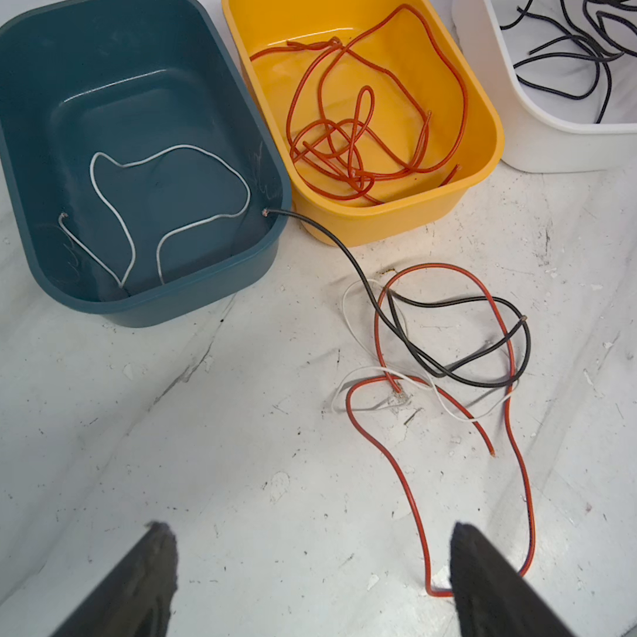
Query: Compared to the yellow plastic tub @ (275, 10), which way vertically is the white tub @ (557, 139) in the image, down or up?
Result: down
Query: Would the white tub @ (557, 139) need to be nudged right or left to be horizontally centred in the image?
Result: left
Query: Please say which way the teal plastic tub @ (107, 71) must be moved horizontally for it to be centred in this photo.
Result: right
Query: The yellow plastic tub @ (275, 10) stays put; if you carried the white tub @ (557, 139) there, would you move it right or left across the image?
Result: left
